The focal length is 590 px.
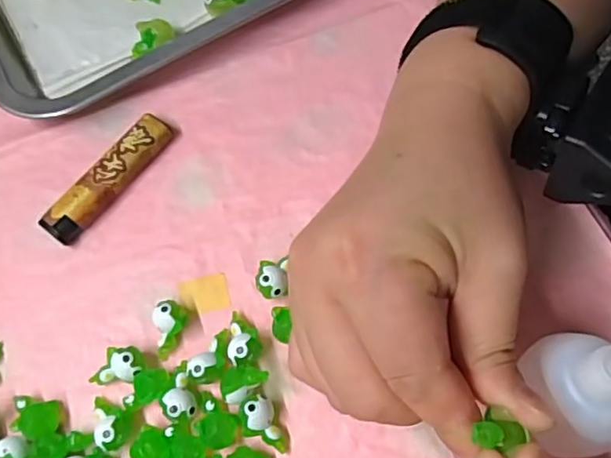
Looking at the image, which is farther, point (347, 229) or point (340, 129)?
point (340, 129)

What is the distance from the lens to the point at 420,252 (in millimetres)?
171

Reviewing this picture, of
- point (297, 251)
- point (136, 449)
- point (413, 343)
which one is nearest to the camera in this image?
point (413, 343)

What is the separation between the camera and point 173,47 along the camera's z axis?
327 millimetres

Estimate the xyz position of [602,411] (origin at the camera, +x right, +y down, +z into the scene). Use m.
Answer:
(0.099, 0.060, 0.188)

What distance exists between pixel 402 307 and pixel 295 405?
0.11 meters

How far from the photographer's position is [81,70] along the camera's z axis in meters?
0.35

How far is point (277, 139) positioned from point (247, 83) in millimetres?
41

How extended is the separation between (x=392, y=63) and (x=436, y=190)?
0.17 meters

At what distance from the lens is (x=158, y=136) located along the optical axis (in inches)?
12.55

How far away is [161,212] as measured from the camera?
1.017ft

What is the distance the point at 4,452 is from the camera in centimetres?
25.5

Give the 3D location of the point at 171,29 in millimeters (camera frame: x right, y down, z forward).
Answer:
(-76, -113, 344)

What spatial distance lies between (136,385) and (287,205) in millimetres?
110

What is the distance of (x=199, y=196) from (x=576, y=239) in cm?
18.9

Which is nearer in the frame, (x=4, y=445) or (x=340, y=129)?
(x=4, y=445)

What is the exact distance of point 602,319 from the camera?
0.26m

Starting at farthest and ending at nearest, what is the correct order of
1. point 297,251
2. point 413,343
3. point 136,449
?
point 136,449 → point 297,251 → point 413,343

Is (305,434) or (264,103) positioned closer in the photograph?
(305,434)

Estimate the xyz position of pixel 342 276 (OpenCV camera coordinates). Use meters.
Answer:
(0.011, 0.014, 0.173)

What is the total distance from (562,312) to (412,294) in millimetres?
129

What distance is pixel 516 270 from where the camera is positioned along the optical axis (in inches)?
7.20

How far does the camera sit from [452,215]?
0.580 ft
